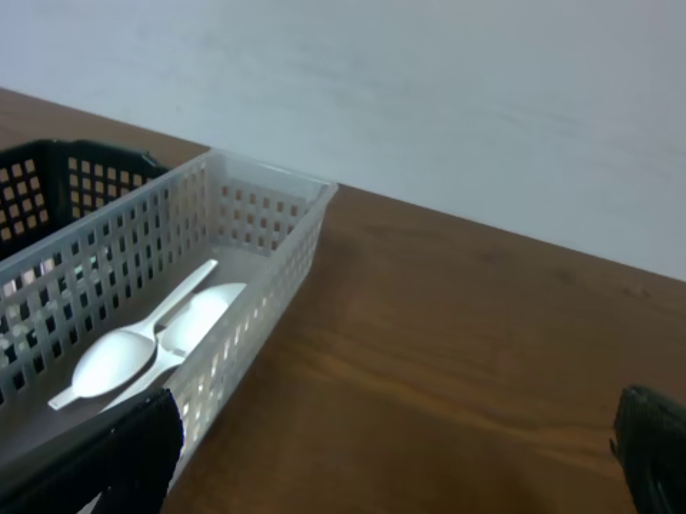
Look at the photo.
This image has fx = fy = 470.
Question: The white spoon at <117, 354> — how far ahead of the fingertips along the approach axis? Report lengths in mm.
Answer: Roughly 162 millimetres.

Question: left/right distance from the fingertips to the white spoon at <117, 354>
Report lengths in mm.
Answer: Left by 170 millimetres.

